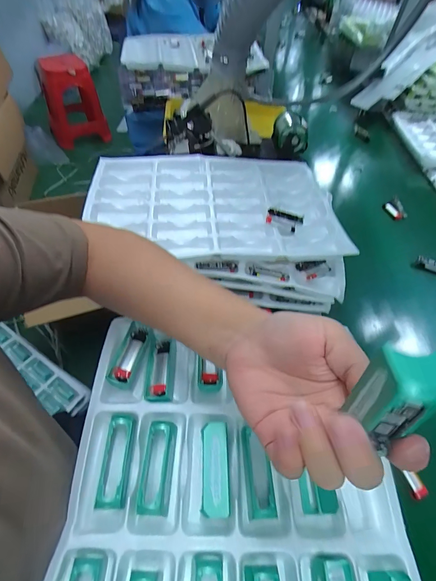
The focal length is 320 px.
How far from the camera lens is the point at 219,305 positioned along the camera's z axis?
0.283 metres

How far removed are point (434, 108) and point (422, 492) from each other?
4.118 feet

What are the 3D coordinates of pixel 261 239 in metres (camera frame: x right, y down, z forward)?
(0.077, -0.090, 0.558)

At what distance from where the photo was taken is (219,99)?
0.648m

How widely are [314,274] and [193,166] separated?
0.353 metres

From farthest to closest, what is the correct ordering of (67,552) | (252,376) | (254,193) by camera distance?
(254,193) > (67,552) > (252,376)

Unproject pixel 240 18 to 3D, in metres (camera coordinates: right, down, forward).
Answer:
(0.040, -0.486, 0.562)

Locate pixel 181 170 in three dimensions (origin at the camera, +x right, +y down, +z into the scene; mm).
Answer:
(-79, -259, 679)

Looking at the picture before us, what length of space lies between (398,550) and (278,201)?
536 mm

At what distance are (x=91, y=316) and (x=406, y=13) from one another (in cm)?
170.2

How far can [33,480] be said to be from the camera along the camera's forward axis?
0.264 meters

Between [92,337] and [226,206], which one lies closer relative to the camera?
[226,206]

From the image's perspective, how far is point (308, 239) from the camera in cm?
56.3

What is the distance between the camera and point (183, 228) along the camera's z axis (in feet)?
1.889

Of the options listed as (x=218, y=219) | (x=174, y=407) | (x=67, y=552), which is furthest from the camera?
(x=218, y=219)

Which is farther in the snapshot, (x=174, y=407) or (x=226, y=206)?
(x=226, y=206)

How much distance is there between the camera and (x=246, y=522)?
0.942ft

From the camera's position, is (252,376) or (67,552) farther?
(67,552)

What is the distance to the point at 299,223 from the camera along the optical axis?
23.23 inches

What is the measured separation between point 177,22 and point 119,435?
181.2cm

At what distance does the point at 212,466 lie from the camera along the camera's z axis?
300 millimetres

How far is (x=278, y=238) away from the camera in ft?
1.816

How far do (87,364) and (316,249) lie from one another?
1.216 m
